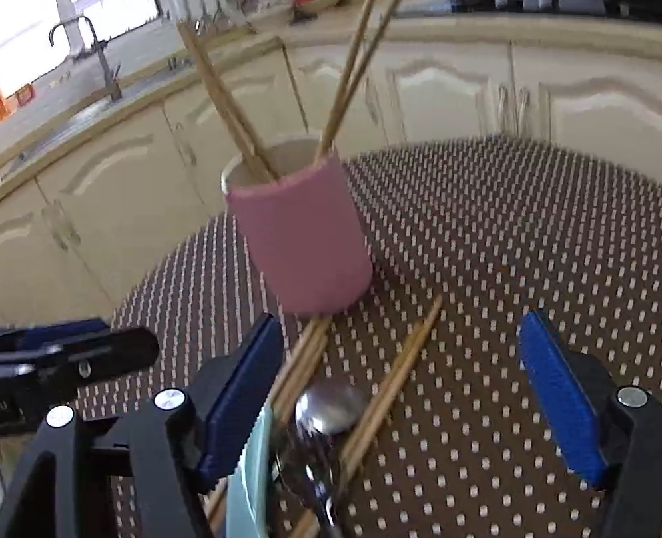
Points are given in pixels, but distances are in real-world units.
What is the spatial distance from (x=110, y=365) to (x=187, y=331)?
0.636ft

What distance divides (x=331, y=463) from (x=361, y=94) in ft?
3.250

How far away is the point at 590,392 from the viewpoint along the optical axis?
0.071 metres

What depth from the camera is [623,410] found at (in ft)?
0.204

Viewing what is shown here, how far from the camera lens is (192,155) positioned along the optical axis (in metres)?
1.148

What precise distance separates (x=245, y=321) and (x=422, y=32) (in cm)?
70.2

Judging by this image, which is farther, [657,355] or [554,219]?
[554,219]

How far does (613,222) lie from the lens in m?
0.268

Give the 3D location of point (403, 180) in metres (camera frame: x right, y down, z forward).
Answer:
(0.074, -0.090, 0.409)

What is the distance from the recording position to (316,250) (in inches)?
10.36

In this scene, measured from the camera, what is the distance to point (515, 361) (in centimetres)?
21.9

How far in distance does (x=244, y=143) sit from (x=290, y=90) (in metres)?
1.082

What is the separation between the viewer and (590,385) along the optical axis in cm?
7.3

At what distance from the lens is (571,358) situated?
0.272ft

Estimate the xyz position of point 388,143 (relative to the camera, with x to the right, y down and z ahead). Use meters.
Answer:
(0.149, -0.332, 1.047)

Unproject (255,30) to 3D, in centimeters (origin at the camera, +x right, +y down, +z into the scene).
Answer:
(-36.0, -98.8, 152.5)

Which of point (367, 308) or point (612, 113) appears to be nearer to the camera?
point (367, 308)

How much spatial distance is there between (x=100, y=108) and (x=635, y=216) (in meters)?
1.524

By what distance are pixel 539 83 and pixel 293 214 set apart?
0.587 metres

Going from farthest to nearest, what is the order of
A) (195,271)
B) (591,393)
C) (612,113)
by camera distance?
(612,113)
(195,271)
(591,393)

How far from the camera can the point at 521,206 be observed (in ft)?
1.054

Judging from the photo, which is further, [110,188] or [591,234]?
[110,188]

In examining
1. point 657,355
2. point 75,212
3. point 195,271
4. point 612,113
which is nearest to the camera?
point 657,355
